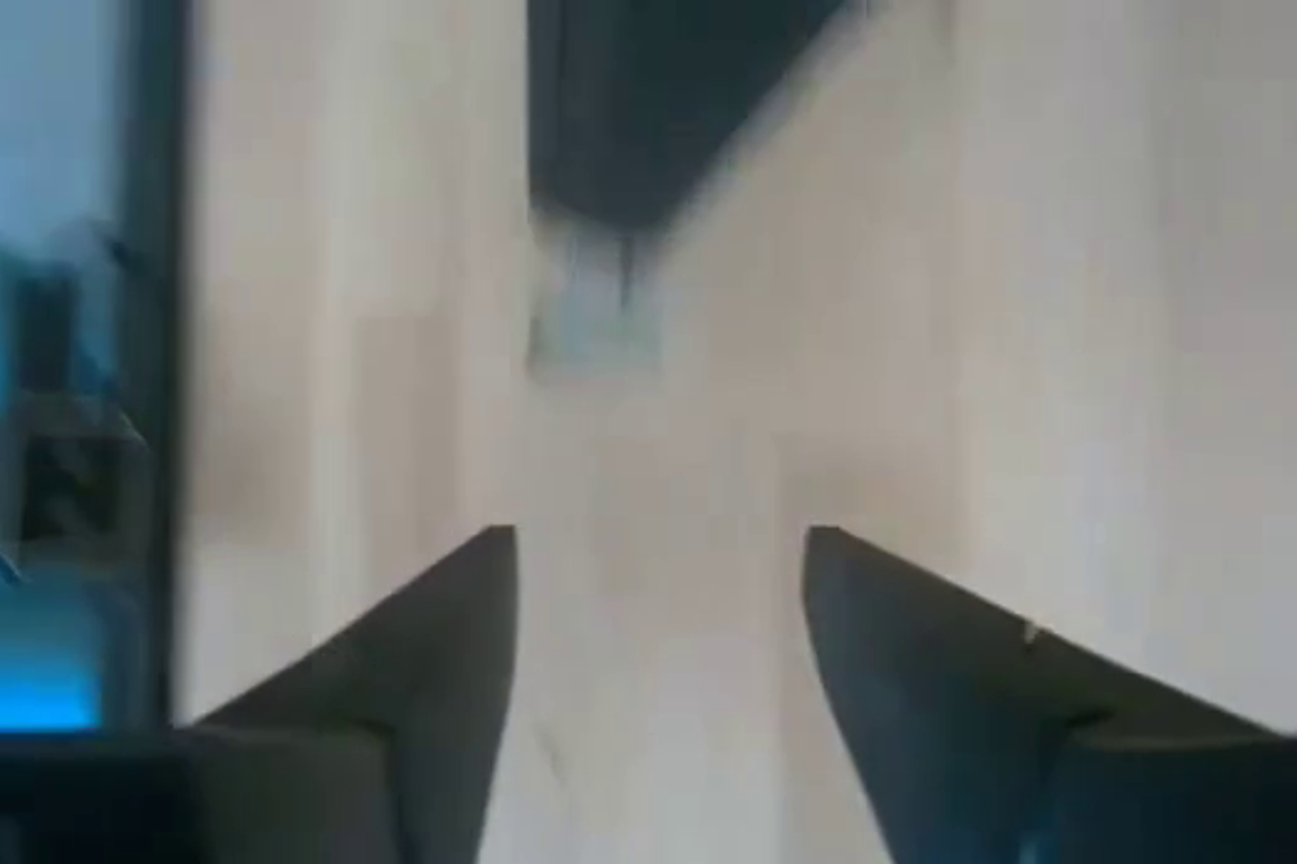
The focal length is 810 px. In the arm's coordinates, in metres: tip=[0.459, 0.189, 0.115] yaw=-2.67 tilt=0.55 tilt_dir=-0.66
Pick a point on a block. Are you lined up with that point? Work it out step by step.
Block: at (590, 323)
Spot straight below the gripper: (733, 563)
Offset right in the picture ≈ -0.041 m
Offset up in the picture ≈ 0.070 m
Picture right, in the arm's axes = (cos(yaw), sin(yaw)) = (cos(-2.67), sin(-2.67)) = (-0.891, -0.454)
Picture up, in the arm's axes = (-sin(yaw), cos(yaw)) = (0.454, -0.891)
Move = offset right · picture right + offset up · picture up = -0.041 · (-0.891, -0.454) + 0.070 · (0.454, -0.891) = (0.068, -0.044) m
Goal = tip + move = (0.459, 0.189) + (0.068, -0.044) = (0.527, 0.145) m
Length of the move = √(0.068² + (-0.044)²) = 0.081 m
Lined up (within 0.02 m)? 0.081 ≥ 0.02, so no
